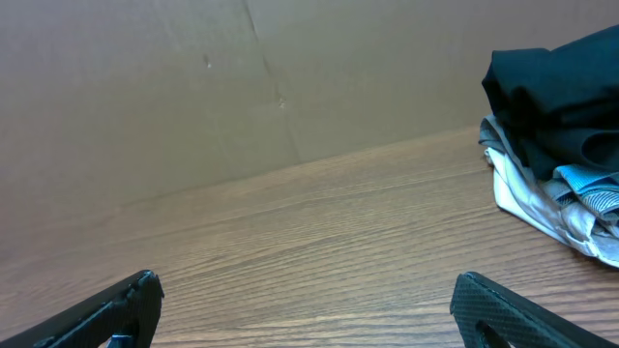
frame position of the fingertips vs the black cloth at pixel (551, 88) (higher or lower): Lower
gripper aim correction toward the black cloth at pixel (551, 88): Right: 19 cm; up: 3 cm
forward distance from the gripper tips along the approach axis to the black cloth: 18 cm
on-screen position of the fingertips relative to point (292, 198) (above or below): Below
